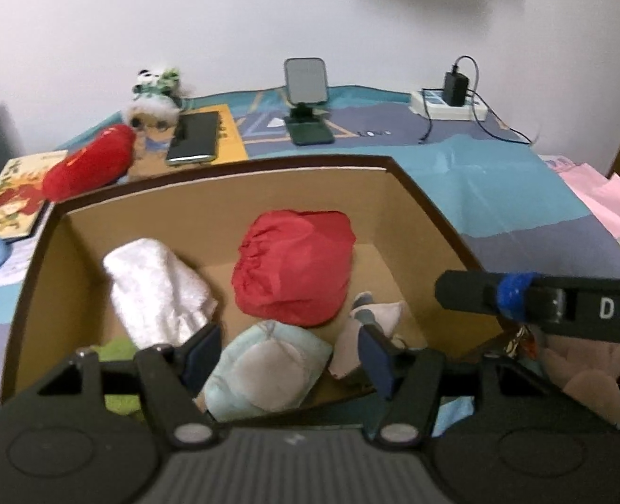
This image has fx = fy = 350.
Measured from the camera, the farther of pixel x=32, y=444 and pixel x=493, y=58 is pixel x=493, y=58.
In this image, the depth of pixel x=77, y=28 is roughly 41.7 centimeters.
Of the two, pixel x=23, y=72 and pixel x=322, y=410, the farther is pixel x=23, y=72.
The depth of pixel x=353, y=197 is 34.4 centimeters.
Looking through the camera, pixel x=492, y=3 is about 55.8 centimeters away.
